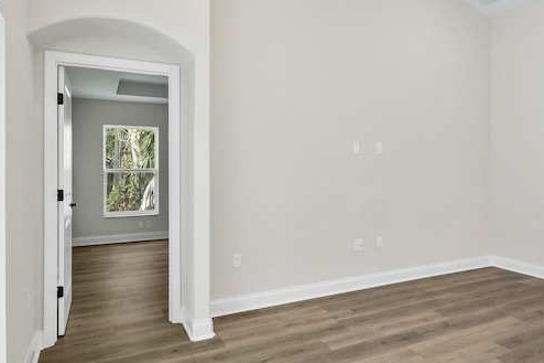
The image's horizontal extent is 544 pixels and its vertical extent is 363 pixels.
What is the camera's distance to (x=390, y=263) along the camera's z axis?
13.6 ft

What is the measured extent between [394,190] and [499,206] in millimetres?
1670

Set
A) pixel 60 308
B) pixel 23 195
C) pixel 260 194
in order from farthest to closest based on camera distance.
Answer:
pixel 260 194, pixel 60 308, pixel 23 195

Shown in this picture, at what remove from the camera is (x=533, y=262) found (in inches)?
175

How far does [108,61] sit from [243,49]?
1145 millimetres

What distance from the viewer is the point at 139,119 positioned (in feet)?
22.8

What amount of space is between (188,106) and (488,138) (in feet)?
12.8

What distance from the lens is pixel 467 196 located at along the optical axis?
4.66 meters

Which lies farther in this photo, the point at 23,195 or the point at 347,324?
the point at 347,324

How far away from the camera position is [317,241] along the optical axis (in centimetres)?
374

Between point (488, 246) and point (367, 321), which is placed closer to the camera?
point (367, 321)

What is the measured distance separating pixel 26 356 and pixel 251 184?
2.00 meters

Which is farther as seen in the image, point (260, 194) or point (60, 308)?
point (260, 194)

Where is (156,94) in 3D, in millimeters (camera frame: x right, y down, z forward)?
(-1989, -1507, 6469)

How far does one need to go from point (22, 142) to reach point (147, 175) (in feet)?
16.0

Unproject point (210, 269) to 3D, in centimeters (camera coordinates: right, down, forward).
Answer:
(-53, 77, 329)

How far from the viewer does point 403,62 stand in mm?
4176

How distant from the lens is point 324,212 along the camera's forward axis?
12.3 feet

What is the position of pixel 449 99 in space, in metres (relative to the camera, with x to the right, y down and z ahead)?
(2.16, -0.99, 4.50)

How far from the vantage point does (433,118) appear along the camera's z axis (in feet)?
14.4

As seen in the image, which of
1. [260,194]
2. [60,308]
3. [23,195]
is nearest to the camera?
[23,195]

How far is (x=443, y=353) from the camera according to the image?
2.61m

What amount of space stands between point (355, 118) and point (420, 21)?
1494mm
